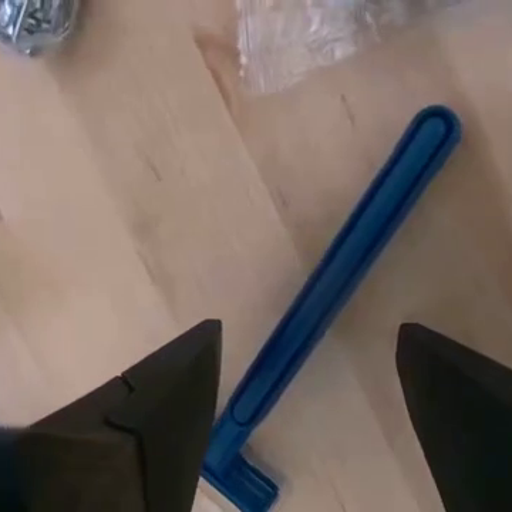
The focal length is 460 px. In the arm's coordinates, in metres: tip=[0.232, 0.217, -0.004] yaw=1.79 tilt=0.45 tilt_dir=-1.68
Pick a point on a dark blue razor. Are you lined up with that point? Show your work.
Dark blue razor: pixel (339, 278)
Where the gripper would land: (321, 337)
Gap right in the image ≈ 0.004 m
Gap up in the image ≈ 0.015 m
Image right, in the arm's axes = (cos(yaw), sin(yaw)) = (cos(1.79), sin(1.79)) = (-0.217, 0.976)
Image up, in the arm's axes = (-sin(yaw), cos(yaw)) = (-0.976, -0.217)
Move = gap right · image right + gap up · image up = 0.004 · (-0.217, 0.976) + 0.015 · (-0.976, -0.217) = (-0.016, 0.001) m
Goal = tip + move = (0.232, 0.217) + (-0.016, 0.001) = (0.216, 0.218) m
Distance to move = √((-0.016)² + 0.001²) = 0.016 m
Lined up (within 0.02 m)? 0.016 < 0.02, so yes
